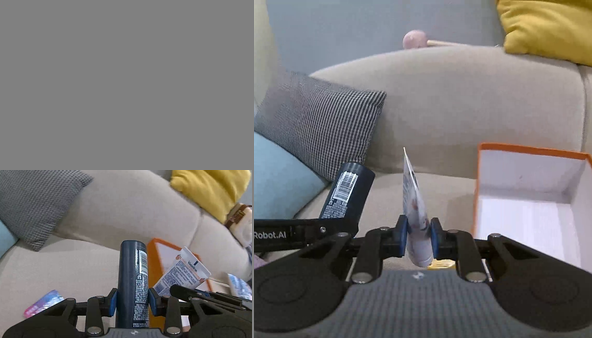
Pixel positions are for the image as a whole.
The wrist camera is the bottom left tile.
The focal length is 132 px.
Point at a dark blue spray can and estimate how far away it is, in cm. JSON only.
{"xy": [132, 275], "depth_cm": 13.9}
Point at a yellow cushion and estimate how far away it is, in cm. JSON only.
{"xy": [209, 176], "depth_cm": 42.8}
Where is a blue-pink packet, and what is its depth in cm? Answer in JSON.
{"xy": [43, 303], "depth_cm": 21.9}
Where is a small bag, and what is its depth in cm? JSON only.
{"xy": [243, 222], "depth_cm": 60.3}
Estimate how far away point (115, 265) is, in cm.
41.3
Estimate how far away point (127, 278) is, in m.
0.14
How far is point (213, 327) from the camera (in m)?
0.05
